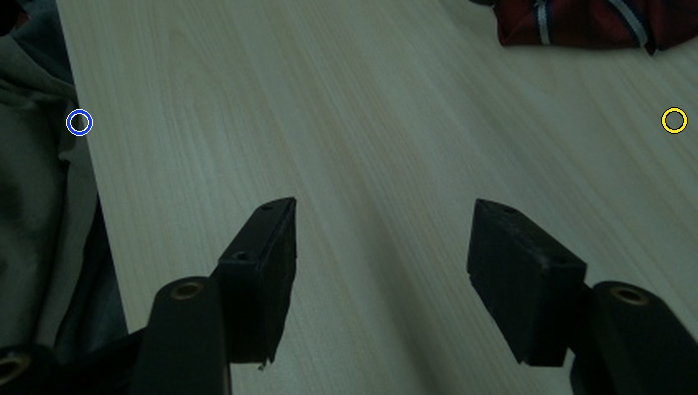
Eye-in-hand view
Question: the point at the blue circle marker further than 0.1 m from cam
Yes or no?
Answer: yes

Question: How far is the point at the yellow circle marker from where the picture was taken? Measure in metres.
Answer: 0.166

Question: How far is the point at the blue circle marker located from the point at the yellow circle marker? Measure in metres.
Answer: 0.379

